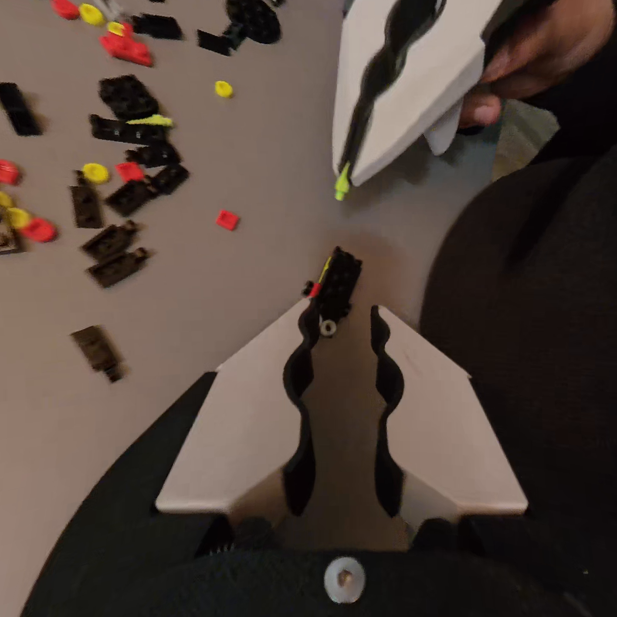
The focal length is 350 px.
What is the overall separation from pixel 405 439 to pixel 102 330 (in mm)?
123

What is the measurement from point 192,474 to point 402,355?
6.2cm

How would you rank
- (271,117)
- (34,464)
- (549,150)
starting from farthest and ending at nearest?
(549,150)
(271,117)
(34,464)

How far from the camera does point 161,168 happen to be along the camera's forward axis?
17.7 centimetres

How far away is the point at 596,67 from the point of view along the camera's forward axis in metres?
0.24

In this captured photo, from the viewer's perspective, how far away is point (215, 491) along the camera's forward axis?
0.07m

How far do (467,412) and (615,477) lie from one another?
0.400ft

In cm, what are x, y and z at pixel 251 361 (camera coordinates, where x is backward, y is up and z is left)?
(-10.2, -1.6, 1.5)

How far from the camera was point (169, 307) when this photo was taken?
157mm

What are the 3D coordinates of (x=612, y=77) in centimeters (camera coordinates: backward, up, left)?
(-24.4, 16.5, -22.1)

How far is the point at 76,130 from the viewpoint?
16.8 cm

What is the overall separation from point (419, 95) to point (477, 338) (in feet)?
0.39

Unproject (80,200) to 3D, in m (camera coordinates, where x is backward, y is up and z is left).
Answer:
(-0.155, 0.040, 0.087)

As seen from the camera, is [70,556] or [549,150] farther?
[549,150]

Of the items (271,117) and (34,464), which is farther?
(271,117)

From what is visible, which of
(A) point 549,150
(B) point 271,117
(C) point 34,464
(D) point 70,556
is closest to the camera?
(D) point 70,556

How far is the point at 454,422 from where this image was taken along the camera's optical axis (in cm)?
7.5

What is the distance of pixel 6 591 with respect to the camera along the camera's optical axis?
11.0 cm

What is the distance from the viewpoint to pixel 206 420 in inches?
3.23

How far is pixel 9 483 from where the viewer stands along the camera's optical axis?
0.12 meters

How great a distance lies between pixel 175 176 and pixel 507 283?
0.18 metres

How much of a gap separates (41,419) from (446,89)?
0.608ft
